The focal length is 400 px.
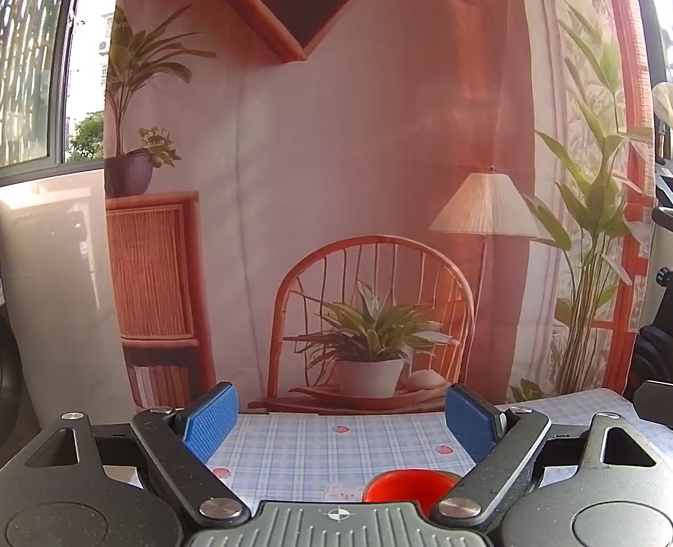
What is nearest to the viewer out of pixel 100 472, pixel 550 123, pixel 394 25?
pixel 100 472

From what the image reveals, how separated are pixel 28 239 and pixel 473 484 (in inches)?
57.70

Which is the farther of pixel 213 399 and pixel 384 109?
pixel 384 109

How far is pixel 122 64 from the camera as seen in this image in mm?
651

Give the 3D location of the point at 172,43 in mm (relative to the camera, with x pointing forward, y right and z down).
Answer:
(651, -317, -451)

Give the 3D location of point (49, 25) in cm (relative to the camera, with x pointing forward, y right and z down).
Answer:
(111.1, -118.0, -104.4)

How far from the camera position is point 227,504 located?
0.06m

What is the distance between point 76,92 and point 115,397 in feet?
3.60

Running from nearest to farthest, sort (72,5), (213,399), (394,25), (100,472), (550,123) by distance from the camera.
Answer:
(100,472), (213,399), (394,25), (550,123), (72,5)

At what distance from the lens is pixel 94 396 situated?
119.2 centimetres

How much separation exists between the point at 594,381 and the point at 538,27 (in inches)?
33.75

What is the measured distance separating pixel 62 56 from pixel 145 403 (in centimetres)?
122.0

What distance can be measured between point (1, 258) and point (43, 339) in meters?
0.33

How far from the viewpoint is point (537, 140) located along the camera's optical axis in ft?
2.40

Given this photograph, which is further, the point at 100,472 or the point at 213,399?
the point at 213,399

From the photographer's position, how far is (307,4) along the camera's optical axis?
2.132ft

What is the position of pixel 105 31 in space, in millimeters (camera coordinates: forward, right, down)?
(1097, -832, -887)

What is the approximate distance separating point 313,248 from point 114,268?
1.345 feet

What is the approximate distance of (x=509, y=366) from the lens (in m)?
0.85

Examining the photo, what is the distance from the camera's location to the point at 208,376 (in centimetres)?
79.7

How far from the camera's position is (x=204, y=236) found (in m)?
0.73

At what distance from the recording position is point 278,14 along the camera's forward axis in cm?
65.2

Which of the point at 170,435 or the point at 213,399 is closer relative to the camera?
the point at 170,435
